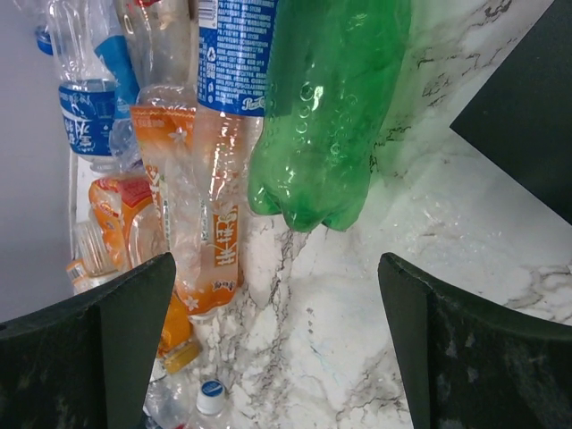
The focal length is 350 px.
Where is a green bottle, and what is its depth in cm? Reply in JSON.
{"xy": [338, 49], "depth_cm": 14.0}
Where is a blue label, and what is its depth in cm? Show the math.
Position in the image: (88, 111)
Edges: (82, 153), (87, 91)
Size in the image = sqrt((87 - 82)^2 + (153 - 91)^2) = 62 px
Real size ≈ 6.6 cm
Distance from the camera = focal length * real size / size in the image = 350 * 6.6 / 62 = 37.3 cm
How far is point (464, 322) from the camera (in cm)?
7.7
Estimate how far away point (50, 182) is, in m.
0.62
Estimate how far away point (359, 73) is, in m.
0.14
